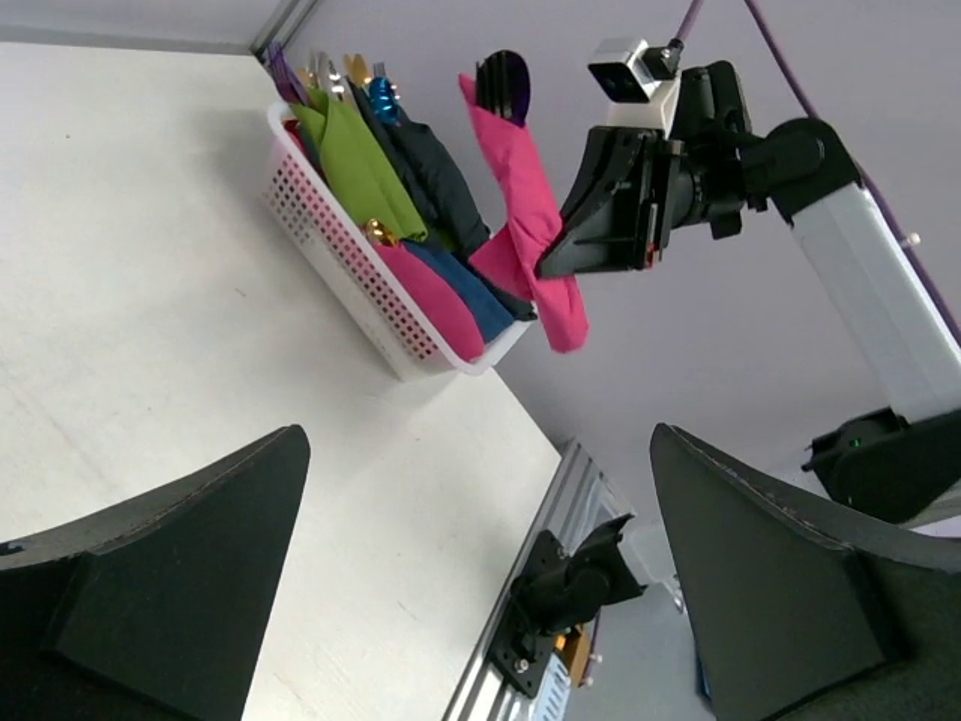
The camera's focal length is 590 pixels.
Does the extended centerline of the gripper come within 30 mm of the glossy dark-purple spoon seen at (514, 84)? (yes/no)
no
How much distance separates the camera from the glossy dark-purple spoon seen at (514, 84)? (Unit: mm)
380 mm
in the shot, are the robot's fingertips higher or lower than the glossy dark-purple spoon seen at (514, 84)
lower
